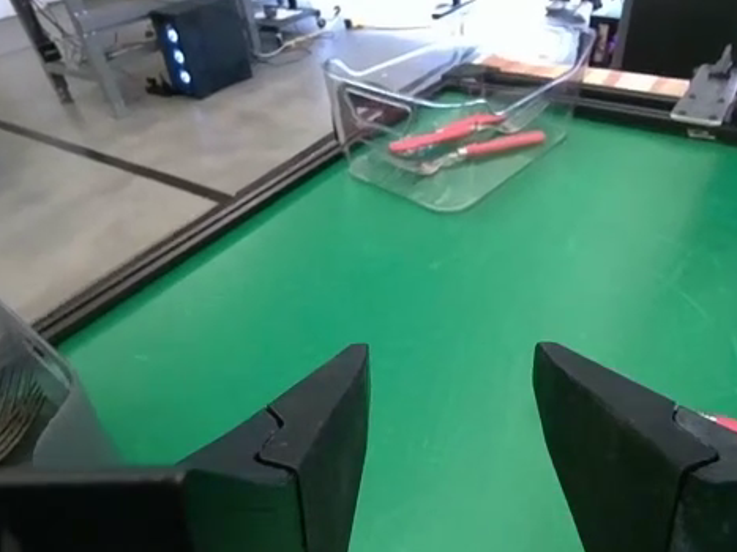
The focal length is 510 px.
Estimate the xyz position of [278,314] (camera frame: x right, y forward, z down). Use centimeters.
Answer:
(-6.4, 37.6, 2.8)

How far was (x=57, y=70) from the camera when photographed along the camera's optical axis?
10.590 feet

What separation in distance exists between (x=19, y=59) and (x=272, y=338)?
4.930 metres

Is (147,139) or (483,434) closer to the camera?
(483,434)

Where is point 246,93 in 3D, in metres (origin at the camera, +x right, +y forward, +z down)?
(-0.736, 3.184, -1.114)

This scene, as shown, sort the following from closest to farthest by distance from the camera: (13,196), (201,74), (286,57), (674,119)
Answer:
(674,119)
(13,196)
(201,74)
(286,57)

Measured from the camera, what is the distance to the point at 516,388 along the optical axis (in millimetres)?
303

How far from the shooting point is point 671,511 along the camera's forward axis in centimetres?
5.9

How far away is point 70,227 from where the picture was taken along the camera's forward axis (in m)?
2.182

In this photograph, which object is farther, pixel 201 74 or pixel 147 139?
pixel 201 74

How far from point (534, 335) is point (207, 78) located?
327.0 centimetres

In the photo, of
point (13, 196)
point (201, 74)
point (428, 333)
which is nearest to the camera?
point (428, 333)

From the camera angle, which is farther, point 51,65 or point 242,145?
point 51,65

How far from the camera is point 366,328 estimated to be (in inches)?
14.05

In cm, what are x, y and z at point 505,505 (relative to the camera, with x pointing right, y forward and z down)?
(6.9, 24.9, 11.4)

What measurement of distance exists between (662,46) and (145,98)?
2.944 m

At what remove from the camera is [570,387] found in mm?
85

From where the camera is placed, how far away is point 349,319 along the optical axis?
0.366 meters

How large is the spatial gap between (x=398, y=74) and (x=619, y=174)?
11.74 inches

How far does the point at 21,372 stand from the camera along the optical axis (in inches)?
12.32

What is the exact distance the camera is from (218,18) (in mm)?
3076

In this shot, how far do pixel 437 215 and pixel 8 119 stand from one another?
371.1 cm

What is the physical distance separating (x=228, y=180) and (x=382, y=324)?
2.135m
